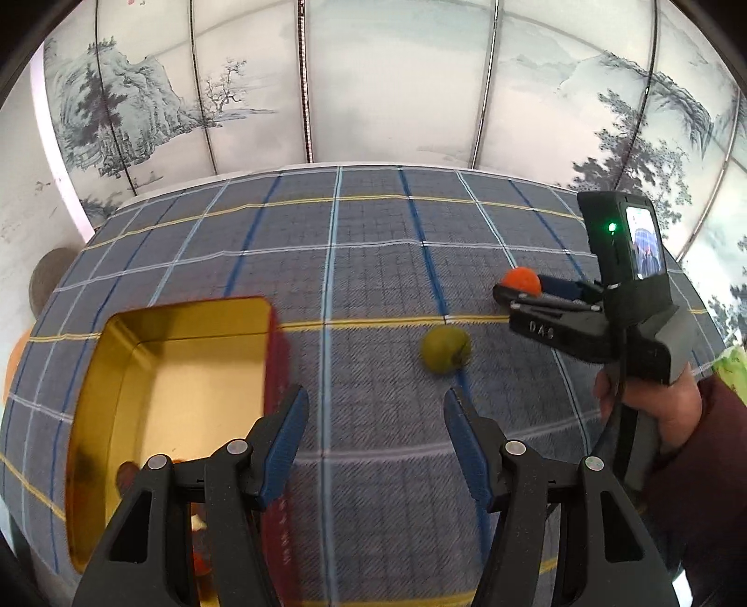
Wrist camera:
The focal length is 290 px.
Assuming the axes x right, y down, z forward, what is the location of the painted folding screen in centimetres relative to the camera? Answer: (0.0, -60.6, 57.5)
